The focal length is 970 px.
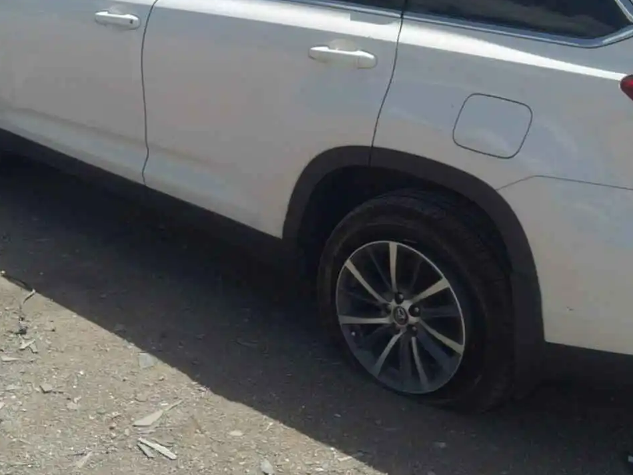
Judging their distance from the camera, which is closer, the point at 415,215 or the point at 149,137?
the point at 415,215

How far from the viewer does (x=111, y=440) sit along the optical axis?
325cm

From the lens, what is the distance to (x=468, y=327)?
10.5 feet

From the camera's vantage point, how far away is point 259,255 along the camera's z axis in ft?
12.6

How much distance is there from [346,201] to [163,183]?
888 millimetres

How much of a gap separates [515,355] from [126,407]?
135 centimetres

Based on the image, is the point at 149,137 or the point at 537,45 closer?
the point at 537,45

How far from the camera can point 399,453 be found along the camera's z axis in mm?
3238

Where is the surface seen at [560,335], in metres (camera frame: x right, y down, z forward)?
(0.76, 0.30, 3.00)

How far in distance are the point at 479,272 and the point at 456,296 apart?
0.14m

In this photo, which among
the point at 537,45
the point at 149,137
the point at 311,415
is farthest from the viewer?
the point at 149,137

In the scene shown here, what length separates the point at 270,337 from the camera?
3.94 metres

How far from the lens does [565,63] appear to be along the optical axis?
2832mm

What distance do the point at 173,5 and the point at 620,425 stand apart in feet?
7.66

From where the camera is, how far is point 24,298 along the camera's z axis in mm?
4128

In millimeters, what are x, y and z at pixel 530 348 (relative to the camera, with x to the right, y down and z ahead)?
(681, 352, 3079)

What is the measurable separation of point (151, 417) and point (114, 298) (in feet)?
3.01

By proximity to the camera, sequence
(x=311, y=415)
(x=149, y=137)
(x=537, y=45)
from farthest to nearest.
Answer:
(x=149, y=137) > (x=311, y=415) > (x=537, y=45)

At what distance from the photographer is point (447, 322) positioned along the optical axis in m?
3.31

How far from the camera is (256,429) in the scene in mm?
3339

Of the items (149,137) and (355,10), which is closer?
(355,10)

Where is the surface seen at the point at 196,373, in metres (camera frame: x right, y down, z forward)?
(-0.45, 0.51, 3.66)

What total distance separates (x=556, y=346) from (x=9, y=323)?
2170mm
